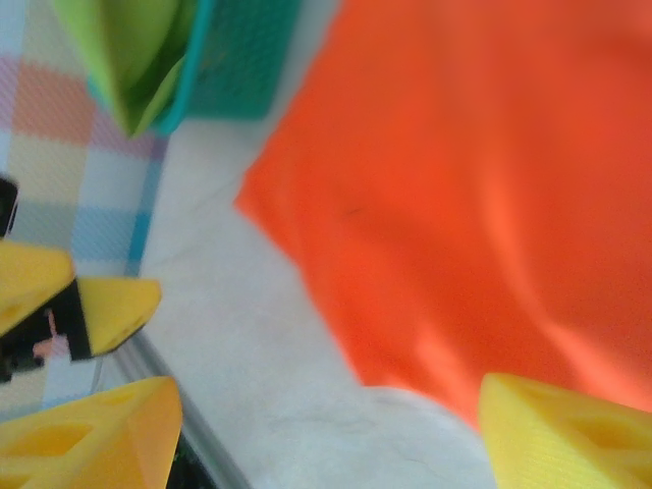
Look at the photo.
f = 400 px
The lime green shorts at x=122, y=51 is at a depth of 279mm.
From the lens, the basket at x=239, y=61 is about 334mm away.
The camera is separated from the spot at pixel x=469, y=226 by 235mm.
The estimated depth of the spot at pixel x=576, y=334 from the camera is 187mm.
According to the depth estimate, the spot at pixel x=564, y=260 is 197mm from the camera.
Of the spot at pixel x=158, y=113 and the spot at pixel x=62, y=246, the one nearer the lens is the spot at pixel x=158, y=113.
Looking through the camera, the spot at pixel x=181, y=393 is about 488mm away.
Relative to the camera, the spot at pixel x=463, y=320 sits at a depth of 226mm.
